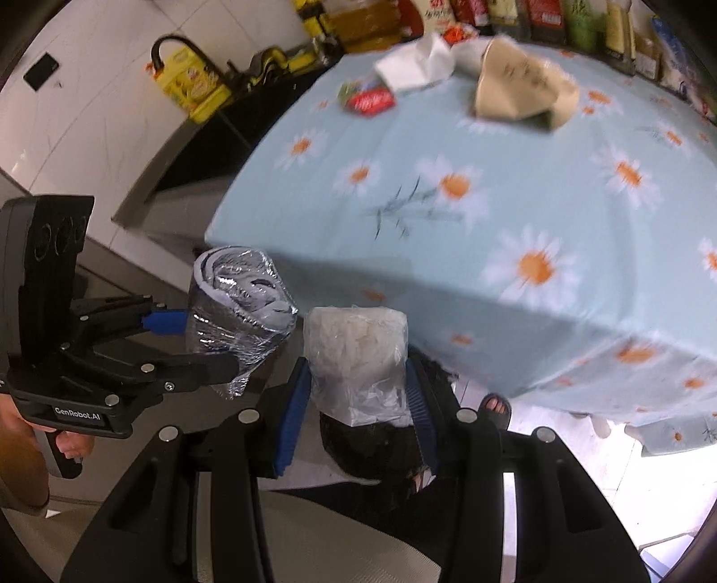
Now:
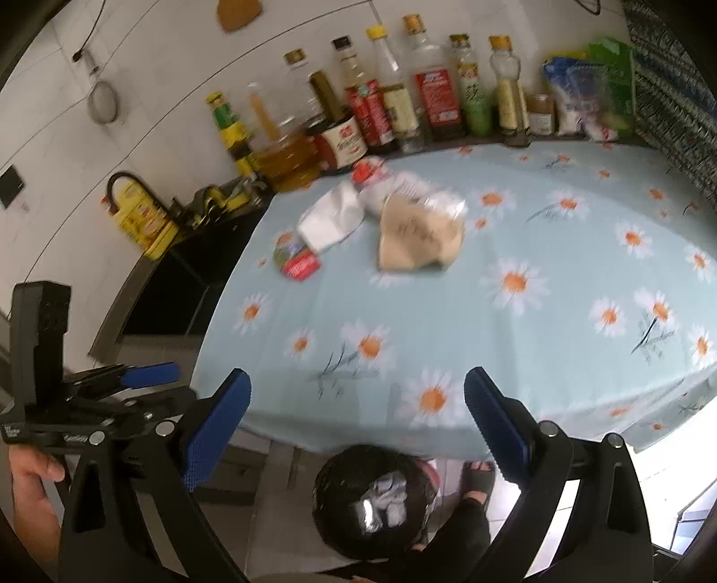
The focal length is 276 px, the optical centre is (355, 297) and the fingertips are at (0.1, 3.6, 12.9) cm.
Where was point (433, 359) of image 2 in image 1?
[538, 218]
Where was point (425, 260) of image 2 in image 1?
[532, 110]
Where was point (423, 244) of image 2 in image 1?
[534, 90]
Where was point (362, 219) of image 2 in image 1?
[451, 73]
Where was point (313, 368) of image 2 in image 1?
[373, 202]
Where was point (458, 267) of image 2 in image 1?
[565, 137]
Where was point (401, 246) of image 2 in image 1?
[504, 90]
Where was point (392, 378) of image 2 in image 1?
[482, 227]
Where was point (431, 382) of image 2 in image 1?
[535, 244]
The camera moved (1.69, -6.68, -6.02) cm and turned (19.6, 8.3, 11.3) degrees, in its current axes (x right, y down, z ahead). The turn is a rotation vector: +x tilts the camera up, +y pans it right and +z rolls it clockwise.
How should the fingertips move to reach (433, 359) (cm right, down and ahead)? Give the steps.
Match in image 1: (538, 218)
Lens distortion: too large to triangulate
Depth by eye: about 21.8 cm
Right of the camera: about 6.5 cm
Down from the camera: about 5.1 cm
From the fingertips = (right, down, depth) - fingertips = (6.5, 5.1, 21.8) - (0.1, 3.6, 12.9) = (6.4, 1.5, 8.9) cm
Would the fingertips close on that exact spot? no
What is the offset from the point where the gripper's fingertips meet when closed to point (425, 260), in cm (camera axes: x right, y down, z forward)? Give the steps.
Match in image 1: (532, 110)
Lens distortion: too large to triangulate
Depth by eye: about 25.0 cm
Right of the camera: about 6.5 cm
Down from the camera: about -3.4 cm
From the fingertips = (right, down, depth) - fingertips = (6.5, -3.4, 25.0) - (0.1, 3.6, 12.9) = (6.4, -7.0, 12.1) cm
Would the fingertips close on that exact spot? no
